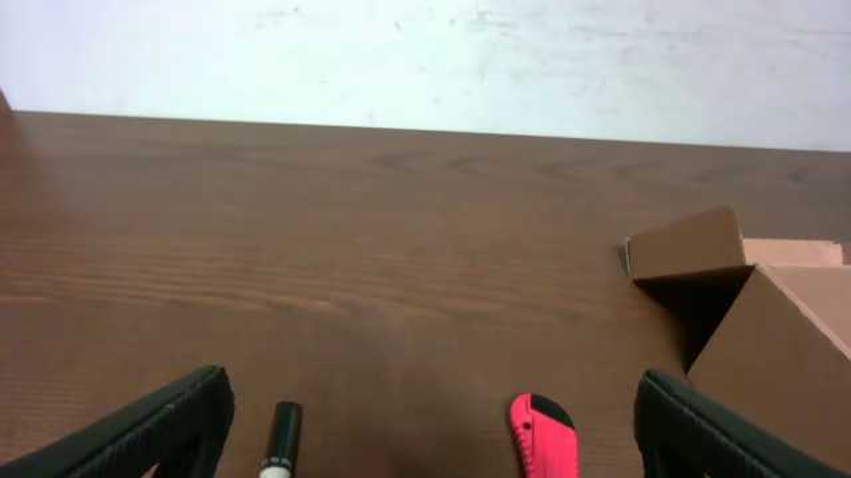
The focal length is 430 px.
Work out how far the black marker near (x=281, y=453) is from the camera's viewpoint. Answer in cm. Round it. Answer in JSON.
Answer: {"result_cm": 22}
